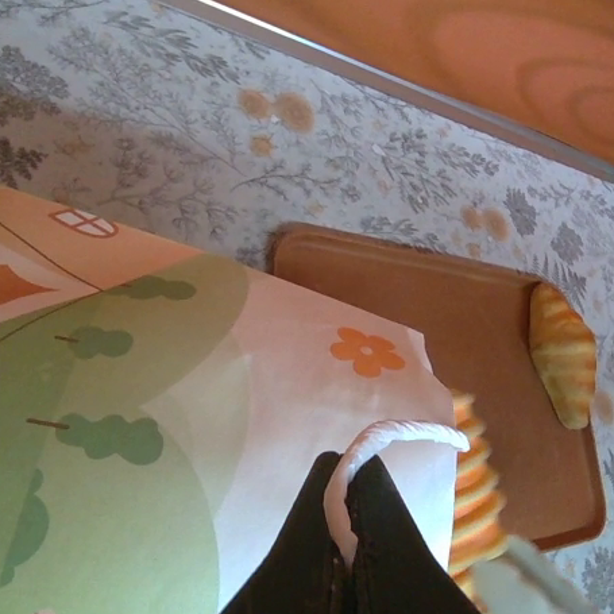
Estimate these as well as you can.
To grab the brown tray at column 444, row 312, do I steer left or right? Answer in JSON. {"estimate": "right"}
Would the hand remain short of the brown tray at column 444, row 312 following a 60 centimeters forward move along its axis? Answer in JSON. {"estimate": false}
